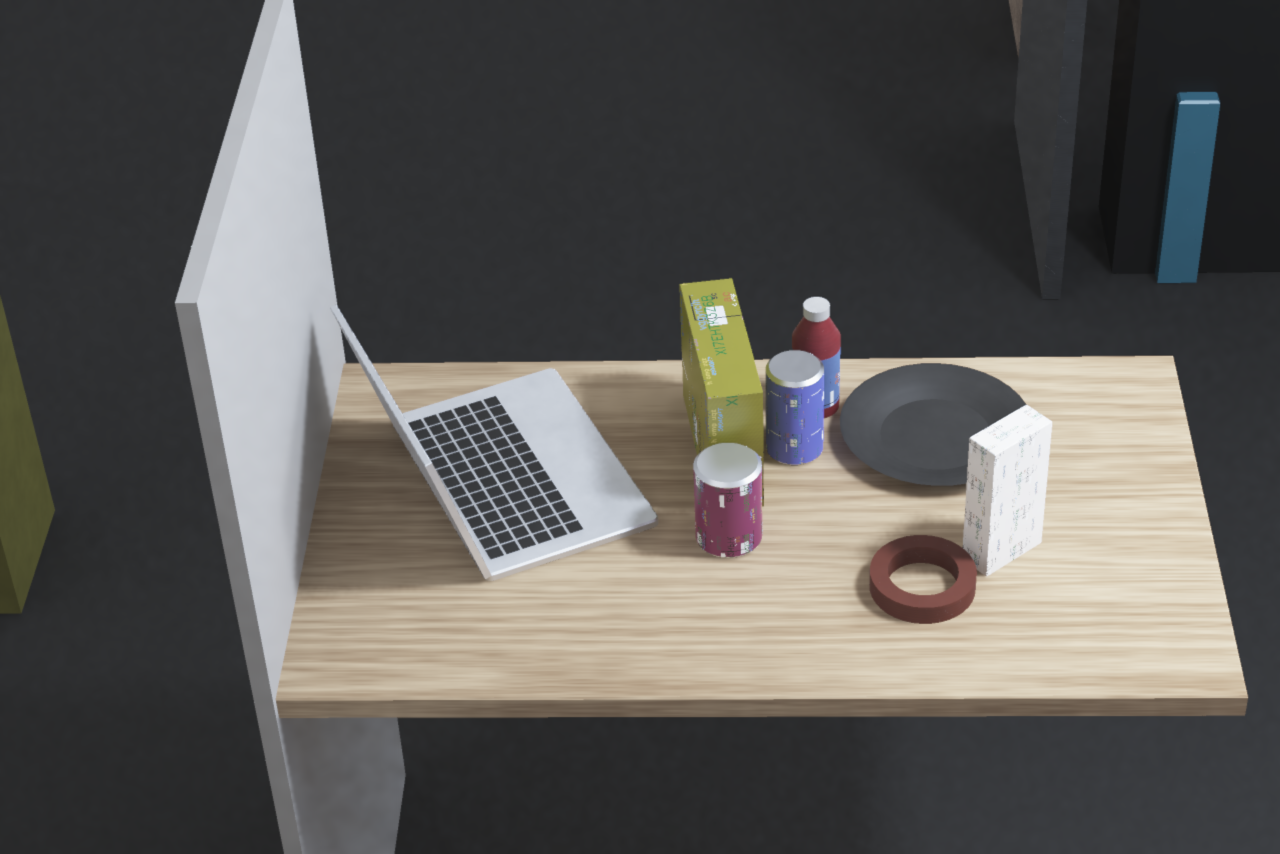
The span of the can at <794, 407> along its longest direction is 0.13 meters.
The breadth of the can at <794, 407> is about 0.06 meters.
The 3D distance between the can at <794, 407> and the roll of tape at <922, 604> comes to 0.29 meters.
